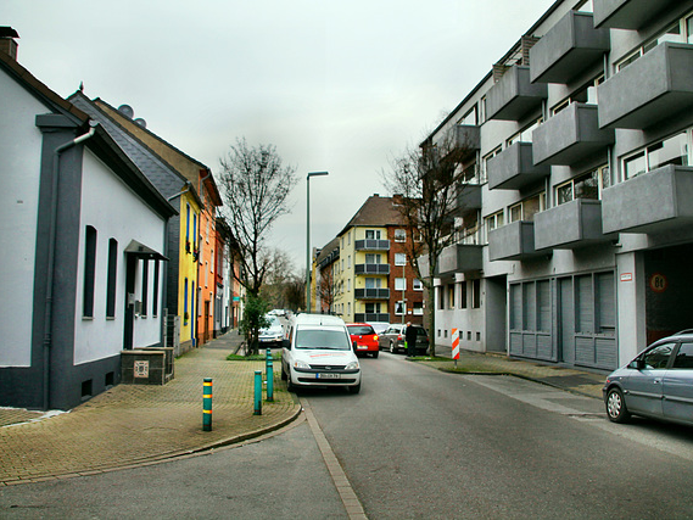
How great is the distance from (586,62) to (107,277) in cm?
1599

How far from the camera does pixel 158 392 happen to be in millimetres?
13356

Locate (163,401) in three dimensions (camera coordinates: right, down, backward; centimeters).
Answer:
(-354, 274, -1222)

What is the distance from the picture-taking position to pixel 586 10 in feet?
70.3

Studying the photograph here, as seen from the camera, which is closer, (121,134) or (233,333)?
(121,134)

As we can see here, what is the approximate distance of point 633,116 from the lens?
53.4ft

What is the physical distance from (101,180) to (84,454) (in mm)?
6663

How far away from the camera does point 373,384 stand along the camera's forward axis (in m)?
16.8

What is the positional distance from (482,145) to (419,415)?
70.7 ft

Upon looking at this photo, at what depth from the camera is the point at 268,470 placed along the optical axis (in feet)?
23.8

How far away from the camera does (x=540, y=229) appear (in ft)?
70.1

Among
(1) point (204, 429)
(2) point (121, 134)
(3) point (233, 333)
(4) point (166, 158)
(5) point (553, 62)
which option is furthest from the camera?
(3) point (233, 333)

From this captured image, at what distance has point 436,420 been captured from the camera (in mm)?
10879

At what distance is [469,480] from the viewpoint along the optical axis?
676 centimetres

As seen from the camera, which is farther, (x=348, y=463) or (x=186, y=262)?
(x=186, y=262)

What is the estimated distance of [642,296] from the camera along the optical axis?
17552 mm

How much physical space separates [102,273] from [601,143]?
570 inches

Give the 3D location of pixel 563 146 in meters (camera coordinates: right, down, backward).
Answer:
(6.85, -3.58, -19.76)

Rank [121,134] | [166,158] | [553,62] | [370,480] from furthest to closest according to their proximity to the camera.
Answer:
[166,158] → [121,134] → [553,62] → [370,480]

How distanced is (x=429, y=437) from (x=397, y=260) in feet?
196

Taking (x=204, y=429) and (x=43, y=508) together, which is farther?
(x=204, y=429)

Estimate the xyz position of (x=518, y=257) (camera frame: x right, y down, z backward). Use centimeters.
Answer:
(670, -9, -2443)

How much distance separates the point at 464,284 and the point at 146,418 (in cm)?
2541
